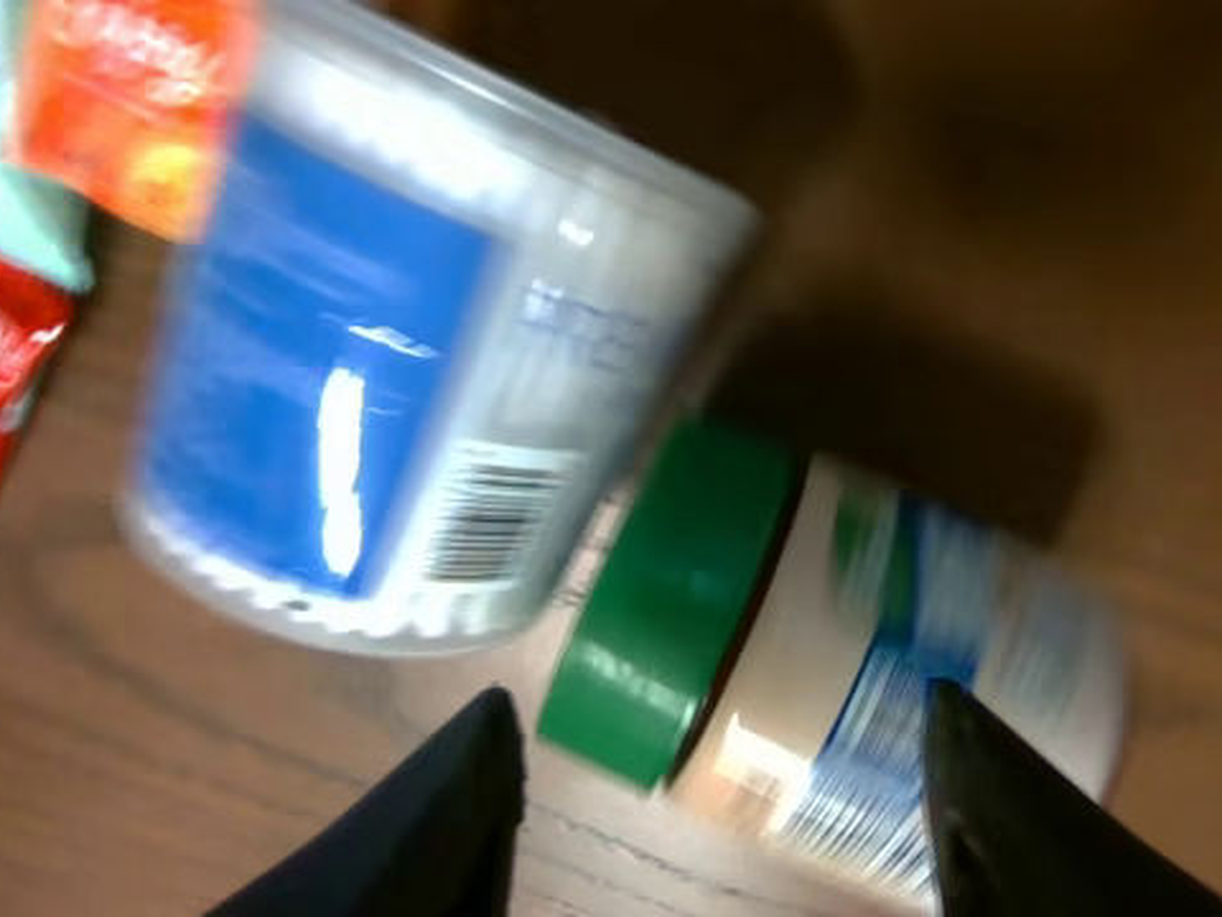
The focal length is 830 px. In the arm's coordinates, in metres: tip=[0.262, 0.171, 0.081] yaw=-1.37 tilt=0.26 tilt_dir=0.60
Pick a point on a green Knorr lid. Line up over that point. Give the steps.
Green Knorr lid: pixel (645, 653)
Spot straight below the gripper: (724, 669)
Gap right in the picture ≈ -0.012 m
Gap up in the picture ≈ 0.002 m
Picture right, in the arm's axes = (cos(yaw), sin(yaw)) = (cos(-1.37), sin(-1.37)) = (0.199, -0.980)
Picture up, in the arm's axes = (-sin(yaw), cos(yaw)) = (0.980, 0.199)
Move = gap right · picture right + gap up · picture up = -0.012 · (0.199, -0.980) + 0.002 · (0.980, 0.199) = (0.000, 0.012) m
New position = tip + move = (0.262, 0.171) + (0.000, 0.012) = (0.262, 0.183) m
Distance to move = √(0.000² + 0.012²) = 0.012 m
Lined up already (within 0.02 m)? 0.012 < 0.02, so yes
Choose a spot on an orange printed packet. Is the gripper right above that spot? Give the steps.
Orange printed packet: pixel (136, 62)
Spot straight below the gripper: (724, 669)
Gap right in the picture ≈ -0.110 m
Gap up in the picture ≈ 0.093 m
Picture right, in the arm's axes = (cos(yaw), sin(yaw)) = (cos(-1.37), sin(-1.37)) = (0.199, -0.980)
Picture up, in the arm's axes = (-sin(yaw), cos(yaw)) = (0.980, 0.199)
Move = gap right · picture right + gap up · picture up = -0.110 · (0.199, -0.980) + 0.093 · (0.980, 0.199) = (0.069, 0.126) m
New position = tip + move = (0.262, 0.171) + (0.069, 0.126) = (0.331, 0.297) m
Distance to move = √(0.069² + 0.126²) = 0.144 m
Lined up (within 0.02 m)? 0.144 ≥ 0.02, so no
